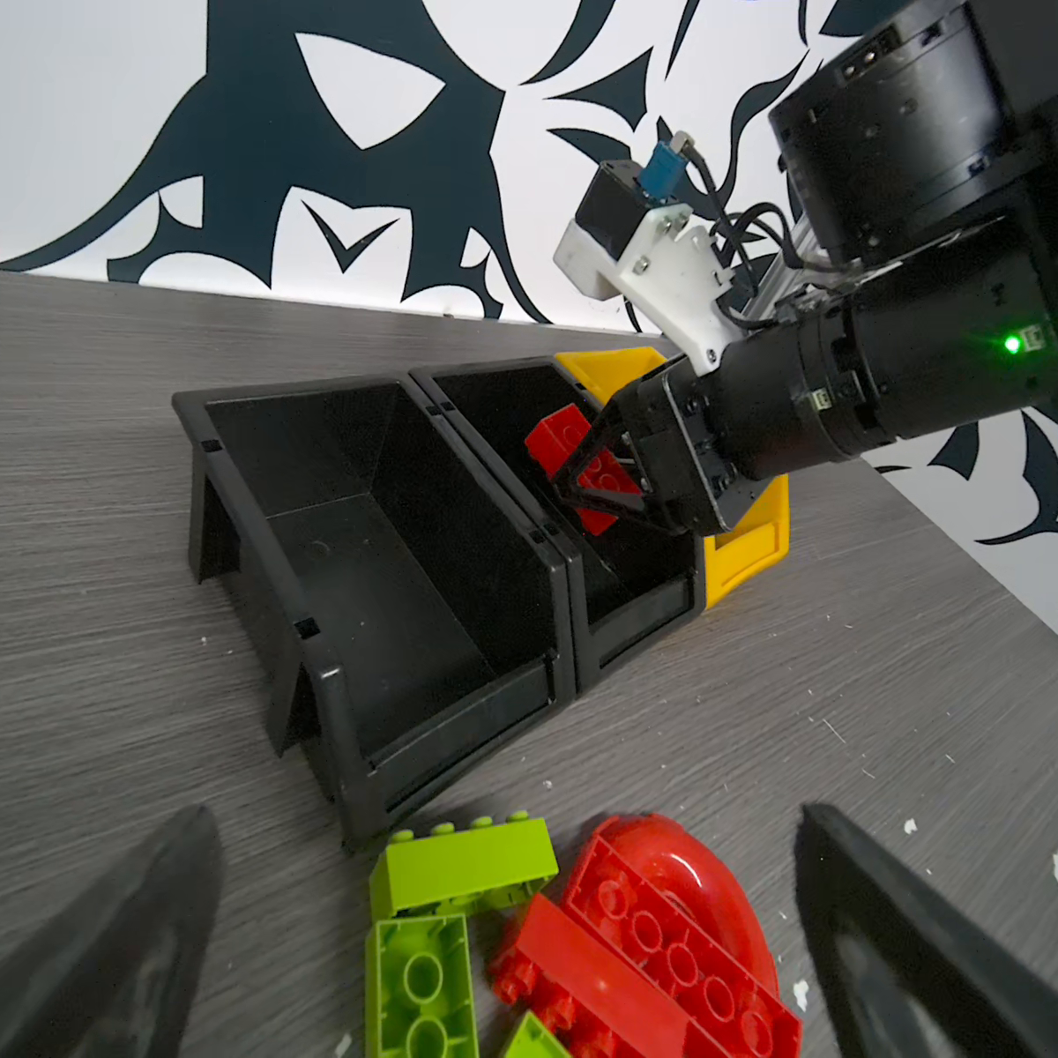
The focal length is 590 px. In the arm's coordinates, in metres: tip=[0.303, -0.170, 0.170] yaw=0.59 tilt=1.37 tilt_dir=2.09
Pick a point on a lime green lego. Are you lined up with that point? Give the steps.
Lime green lego: pixel (417, 949)
Going straight down, the gripper lands: below the picture
Error right in the picture ≈ 0.021 m
Error up in the picture ≈ 0.028 m
Picture right, in the arm's axes = (cos(yaw), sin(yaw)) = (cos(0.59), sin(0.59)) = (0.831, 0.556)
Picture up, in the arm's axes = (-sin(yaw), cos(yaw)) = (-0.556, 0.831)
Move = error right × picture right + error up × picture up = 0.021 × (0.831, 0.556) + 0.028 × (-0.556, 0.831) = (0.002, 0.035) m
Goal = tip + move = (0.303, -0.170) + (0.002, 0.035) = (0.305, -0.135) m
Distance to move = √(0.002² + 0.035²) = 0.035 m
Lined up (within 0.02 m)? 0.035 ≥ 0.02, so no
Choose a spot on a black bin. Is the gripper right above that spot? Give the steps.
Black bin: pixel (393, 575)
Going straight down, the gripper lands: below the picture
Error right in the picture ≈ -0.007 m
Error up in the picture ≈ 0.193 m
Picture right, in the arm's axes = (cos(yaw), sin(yaw)) = (cos(0.59), sin(0.59)) = (0.831, 0.556)
Picture up, in the arm's axes = (-sin(yaw), cos(yaw)) = (-0.556, 0.831)
Move = error right × picture right + error up × picture up = -0.007 × (0.831, 0.556) + 0.193 × (-0.556, 0.831) = (-0.113, 0.156) m
Goal = tip + move = (0.303, -0.170) + (-0.113, 0.156) = (0.190, -0.014) m
Distance to move = √((-0.113)² + 0.156²) = 0.193 m
Lined up (within 0.02 m)? 0.193 ≥ 0.02, so no
